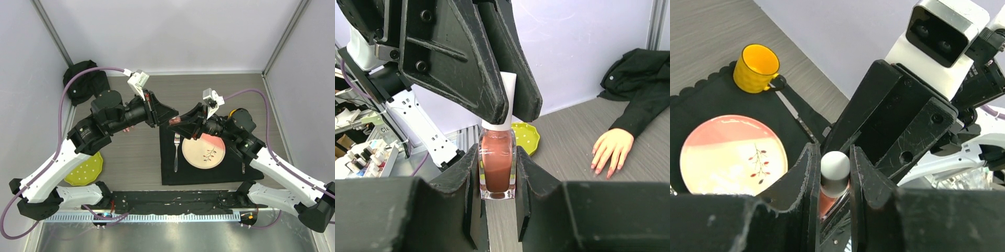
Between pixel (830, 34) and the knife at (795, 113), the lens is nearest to the knife at (795, 113).
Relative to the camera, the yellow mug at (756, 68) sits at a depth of 0.608 meters.
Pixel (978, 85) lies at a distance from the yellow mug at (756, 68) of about 0.503 meters.
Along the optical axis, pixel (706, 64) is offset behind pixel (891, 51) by 0.407 meters.
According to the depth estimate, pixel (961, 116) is 0.291 meters from the camera.
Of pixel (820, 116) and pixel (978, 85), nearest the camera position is pixel (978, 85).
